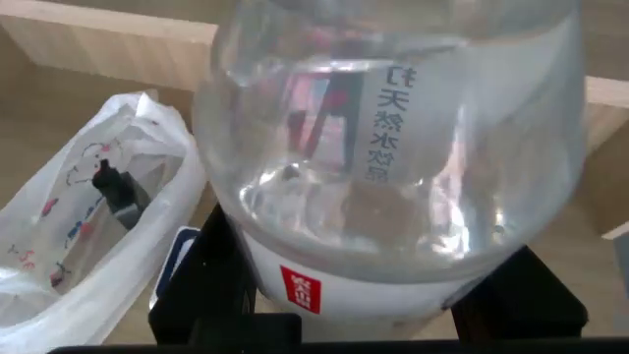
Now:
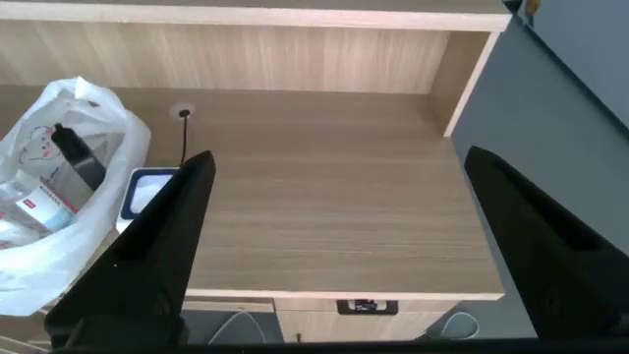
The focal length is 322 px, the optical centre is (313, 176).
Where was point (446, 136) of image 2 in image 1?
[607, 238]
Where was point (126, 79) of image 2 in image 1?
[200, 83]
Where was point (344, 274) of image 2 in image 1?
out of view
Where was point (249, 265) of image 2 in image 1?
out of view
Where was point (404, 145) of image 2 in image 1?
[540, 238]
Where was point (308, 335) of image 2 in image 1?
out of view
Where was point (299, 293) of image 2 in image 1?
out of view
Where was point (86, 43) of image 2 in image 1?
[162, 40]
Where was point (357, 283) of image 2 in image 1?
out of view
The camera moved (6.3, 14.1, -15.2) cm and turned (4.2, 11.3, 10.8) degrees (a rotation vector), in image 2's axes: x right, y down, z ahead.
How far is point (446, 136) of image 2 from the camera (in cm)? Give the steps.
Same point in image 1: (607, 238)
Lens distortion: small
Without the rotation = (607, 238) rotated by (-4.2, -11.3, -10.8) degrees = (517, 208)
Parallax in y = 208 - 136 = 72 px
Pixels from centre = 208 - 176 = 32 px
Depth = (focal length * move down - pixels from centre * move ahead) / parallax = (322 * 14.1 - 32 * (-15.2)) / 72 = (4540.2 - (-486.4)) / 72 = 5026.6 / 72 = 69.8 cm
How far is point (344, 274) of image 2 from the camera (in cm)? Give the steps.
Same point in image 1: out of view, so can't triangulate
Depth by eye: about 50.7 cm
